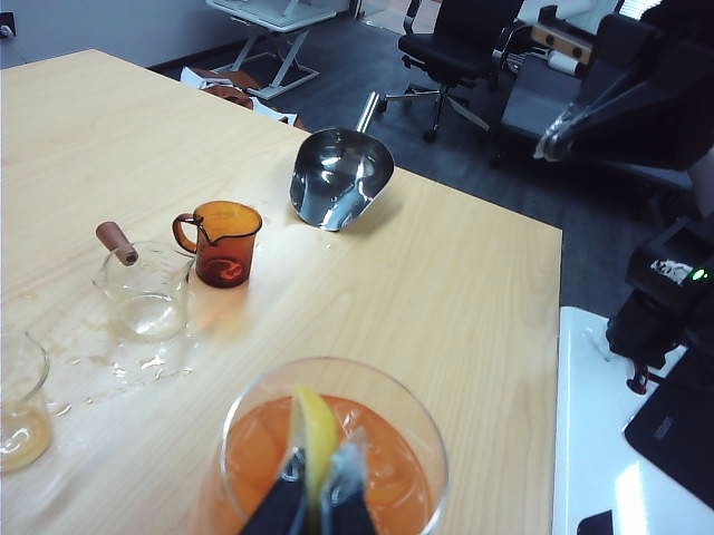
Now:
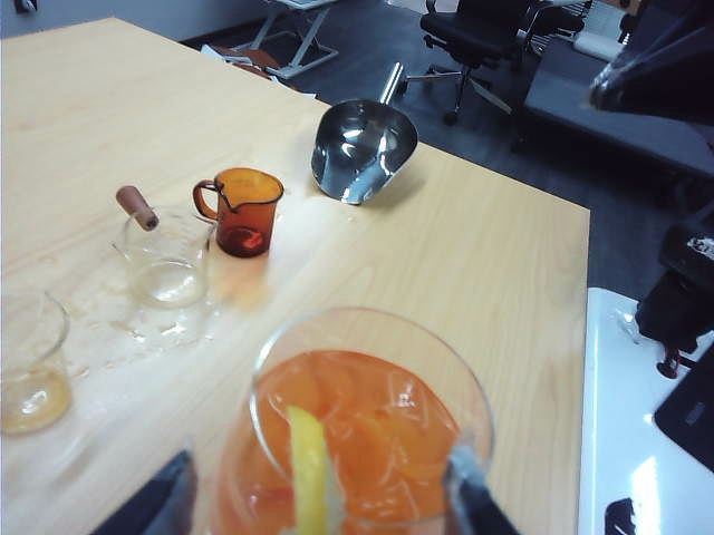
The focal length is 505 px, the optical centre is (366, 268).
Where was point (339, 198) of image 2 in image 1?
[318, 226]
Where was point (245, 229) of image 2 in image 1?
[225, 260]
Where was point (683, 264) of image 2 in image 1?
[647, 284]
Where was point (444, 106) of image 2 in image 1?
[423, 124]
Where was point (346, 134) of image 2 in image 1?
[324, 162]
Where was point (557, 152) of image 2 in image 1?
[535, 167]
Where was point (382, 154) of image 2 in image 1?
[359, 180]
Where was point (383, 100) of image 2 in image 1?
[359, 129]
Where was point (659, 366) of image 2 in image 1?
[629, 382]
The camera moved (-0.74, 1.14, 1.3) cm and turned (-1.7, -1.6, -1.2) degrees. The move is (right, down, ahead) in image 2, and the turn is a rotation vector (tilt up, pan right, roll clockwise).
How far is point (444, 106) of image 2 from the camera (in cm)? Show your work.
In image 1: (423, 124)
Lens distortion: small
With the camera's turn undone = (423, 124) rotated by (1.7, 1.6, 1.2) degrees = (441, 108)
Shift in x = 441 - 444 = -3 px, too small to triangulate
Depth ≈ 295.3 cm
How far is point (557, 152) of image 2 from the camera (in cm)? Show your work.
In image 1: (535, 167)
Lens distortion: small
With the camera's turn undone = (535, 167) rotated by (1.7, 1.6, 1.2) degrees = (554, 154)
Shift in x = 554 - 557 = -3 px, too small to triangulate
Depth ≈ 282.5 cm
